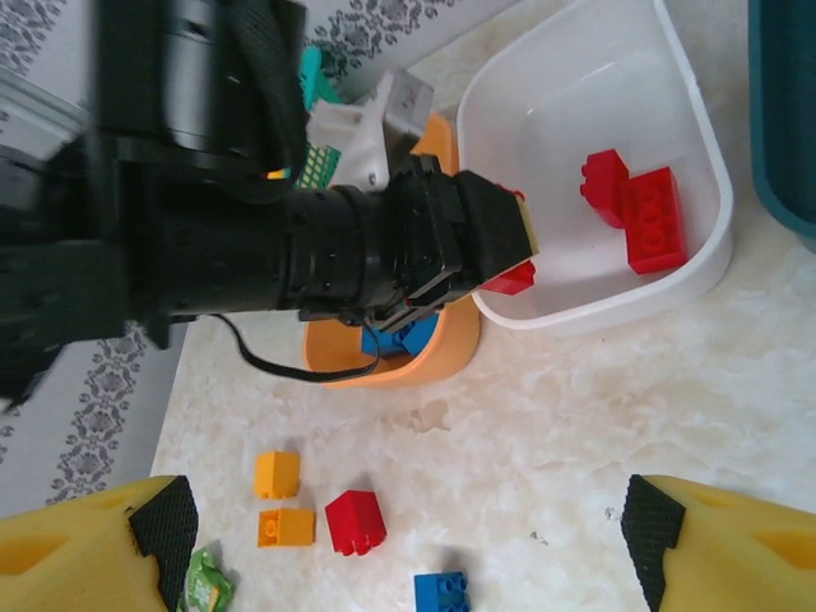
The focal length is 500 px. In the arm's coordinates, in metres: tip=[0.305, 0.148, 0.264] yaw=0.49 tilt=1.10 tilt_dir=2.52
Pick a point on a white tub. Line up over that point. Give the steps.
White tub: pixel (561, 115)
Spot straight below the gripper: (726, 540)
Offset right in the picture ≈ -0.033 m
Offset up in the picture ≈ 0.328 m
Picture right, in the arm's axes = (cos(yaw), sin(yaw)) = (cos(0.49), sin(0.49)) = (0.882, 0.471)
Picture up, in the arm's axes = (-sin(yaw), cos(yaw)) = (-0.471, 0.882)
Move = offset right × picture right + offset up × picture up = -0.033 × (0.882, 0.471) + 0.328 × (-0.471, 0.882) = (-0.184, 0.274) m
Goal = tip + move = (0.305, 0.148) + (-0.184, 0.274) = (0.121, 0.422) m
Length of the move = √((-0.184)² + 0.274²) = 0.330 m
Lined up to begin with (within 0.02 m)? 0.330 ≥ 0.02, so no
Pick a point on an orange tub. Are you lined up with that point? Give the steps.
Orange tub: pixel (453, 346)
Spot straight below the gripper: (726, 540)
Offset right in the picture ≈ -0.136 m
Offset up in the picture ≈ 0.136 m
Picture right, in the arm's axes = (cos(yaw), sin(yaw)) = (cos(0.49), sin(0.49)) = (0.882, 0.471)
Picture up, in the arm's axes = (-sin(yaw), cos(yaw)) = (-0.471, 0.882)
Move = offset right × picture right + offset up × picture up = -0.136 × (0.882, 0.471) + 0.136 × (-0.471, 0.882) = (-0.184, 0.056) m
Goal = tip + move = (0.305, 0.148) + (-0.184, 0.056) = (0.121, 0.204) m
Length of the move = √((-0.184)² + 0.056²) = 0.192 m
Lined up (within 0.02 m)? 0.192 ≥ 0.02, so no
